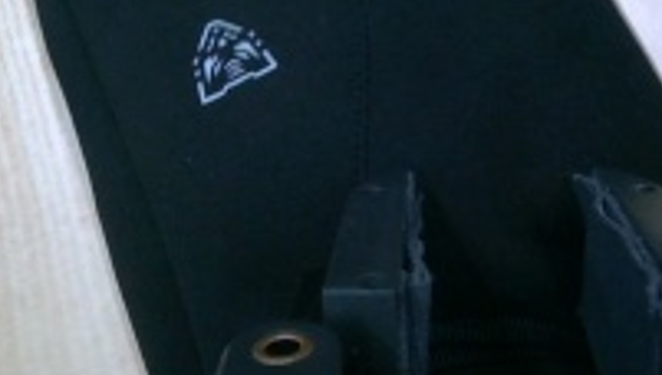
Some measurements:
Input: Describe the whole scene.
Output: A piece of black fabric with a small light-coloured logo fills most of the view. Dark gripper jaws with rough-edged pads reach in from the bottom and right, and a pale surface shows on the left. The image is dim and a little blurry.
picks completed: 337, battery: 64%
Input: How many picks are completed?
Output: 337 picks
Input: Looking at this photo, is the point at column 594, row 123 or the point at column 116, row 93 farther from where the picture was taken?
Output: My answer is the point at column 116, row 93.
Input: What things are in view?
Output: Black fabric with a logo, gripper jaws, a pale surface
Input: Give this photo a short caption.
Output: Gripper jaws over dark fabric
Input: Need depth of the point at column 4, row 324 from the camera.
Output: Estimated at 14.9 centimetres.
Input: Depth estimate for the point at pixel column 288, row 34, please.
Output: It's 13.0 centimetres away.
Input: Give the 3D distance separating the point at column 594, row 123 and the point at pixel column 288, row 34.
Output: Close to 5.6 centimetres.
